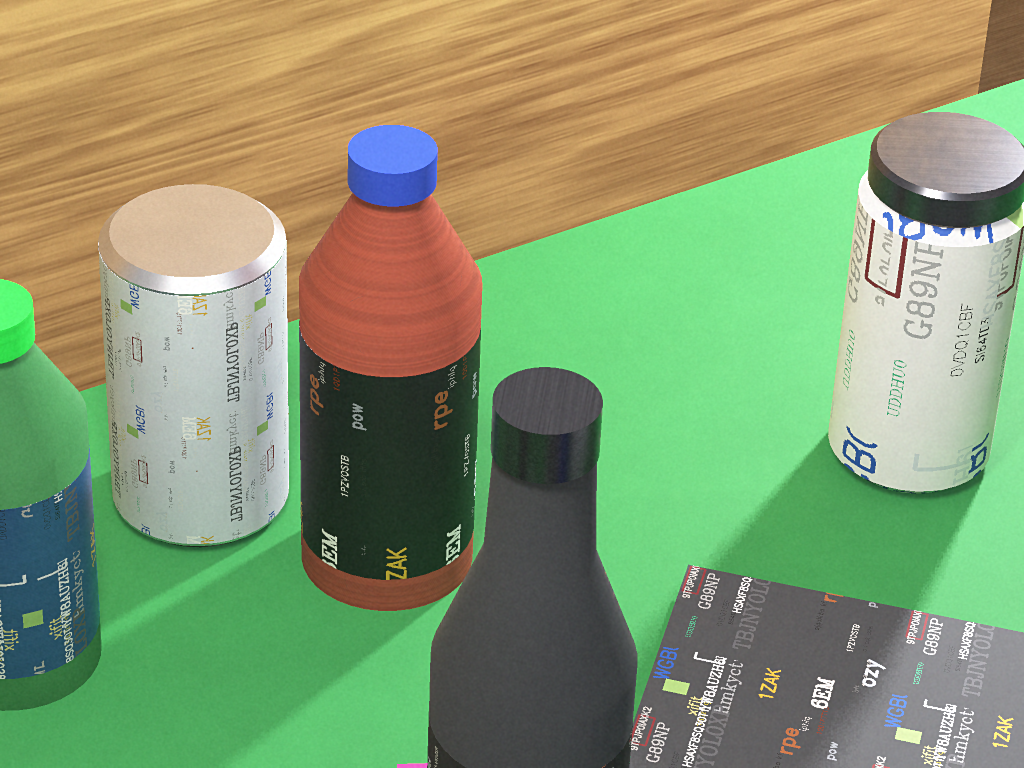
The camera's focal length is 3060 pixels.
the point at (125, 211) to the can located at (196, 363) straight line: 6.2 centimeters.
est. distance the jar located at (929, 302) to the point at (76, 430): 31.4 centimeters.
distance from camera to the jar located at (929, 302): 110.8 centimeters.
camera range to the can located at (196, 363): 107.3 centimeters.
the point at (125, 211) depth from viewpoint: 108.6 centimeters.
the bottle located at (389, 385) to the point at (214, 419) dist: 8.0 centimeters.
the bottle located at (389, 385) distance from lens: 104.3 centimeters.
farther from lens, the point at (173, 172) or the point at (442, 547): The point at (173, 172).
